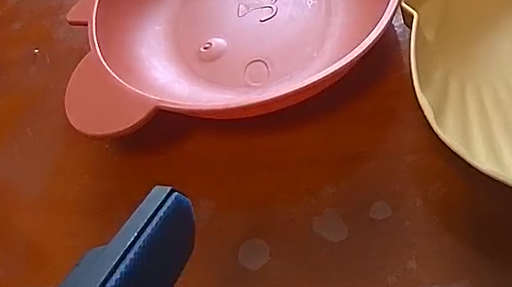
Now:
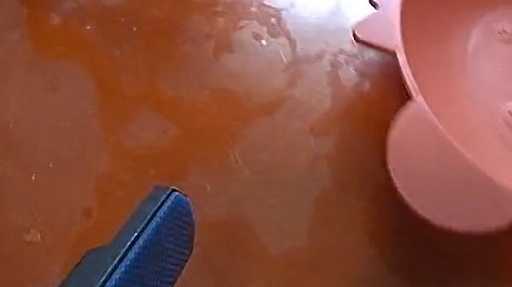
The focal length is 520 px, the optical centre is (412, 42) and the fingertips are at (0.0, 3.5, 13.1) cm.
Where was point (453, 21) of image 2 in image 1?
out of view
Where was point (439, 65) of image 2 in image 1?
[147, 33]
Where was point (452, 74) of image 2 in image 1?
[160, 37]
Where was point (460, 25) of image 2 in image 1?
out of view
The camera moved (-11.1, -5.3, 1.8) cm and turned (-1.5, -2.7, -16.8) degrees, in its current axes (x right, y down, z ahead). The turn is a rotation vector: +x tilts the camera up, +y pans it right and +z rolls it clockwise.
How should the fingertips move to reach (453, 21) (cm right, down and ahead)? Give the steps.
In image 1: out of view, so can't triangulate
Depth by eye ≈ 21.2 cm
Right of the camera = (x − centre x) × depth / focal length = (453 − 412) × 21.2 / 520 = 1.7 cm
Down from the camera = (y − centre y) × depth / focal length = (21 − 42) × 21.2 / 520 = -0.9 cm
From the fingertips = (right, down, depth) − fingertips = (1.7, -0.9, 21.2) − (0.0, 3.5, 13.1) = (1.7, -4.4, 8.1) cm
Between the fingers? no
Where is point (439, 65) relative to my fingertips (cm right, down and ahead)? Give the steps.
In image 1: (147, 33)
Lens distortion: too large to triangulate
Depth by eye ≈ 19.3 cm
Right of the camera = (x − centre x) × depth / focal length = (439 − 412) × 19.3 / 520 = 1.0 cm
Down from the camera = (y − centre y) × depth / focal length = (65 − 42) × 19.3 / 520 = 0.9 cm
From the fingertips = (right, down, depth) − fingertips = (1.0, 0.9, 19.3) − (0.0, 3.5, 13.1) = (1.0, -2.6, 6.2) cm
Between the fingers? no
